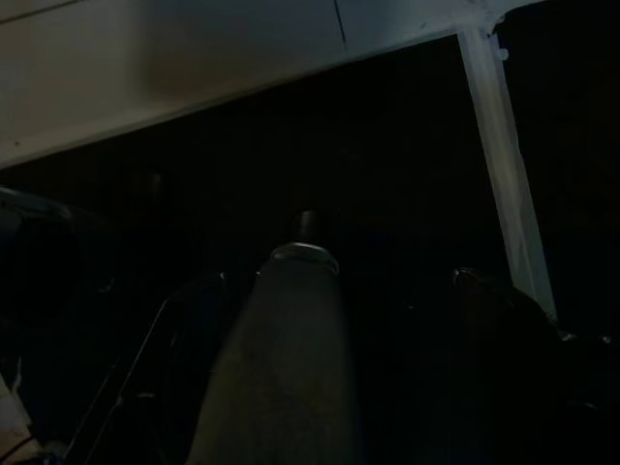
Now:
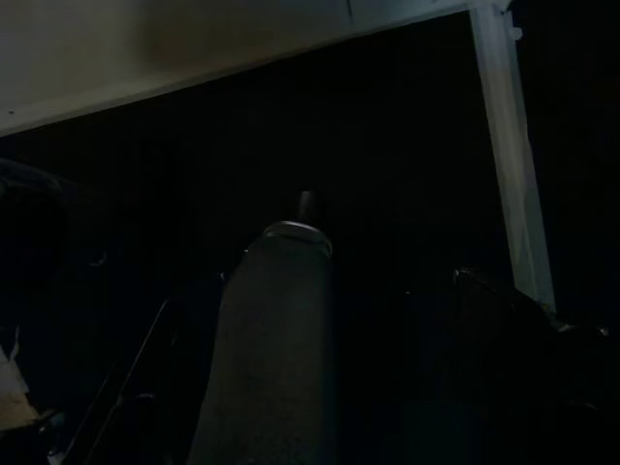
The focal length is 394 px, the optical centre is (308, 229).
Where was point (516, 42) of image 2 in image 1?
[503, 62]
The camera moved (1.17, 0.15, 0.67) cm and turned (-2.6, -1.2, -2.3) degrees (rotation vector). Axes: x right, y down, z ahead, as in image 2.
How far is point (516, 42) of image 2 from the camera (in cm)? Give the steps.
In image 1: (503, 62)
Lens distortion: small
Corrected for the turn = (503, 62) rotated by (2.6, 1.2, 2.3) degrees = (525, 47)
Disparity in x = 525 - 516 = 9 px, too small to triangulate
Estimated depth: about 36.5 cm
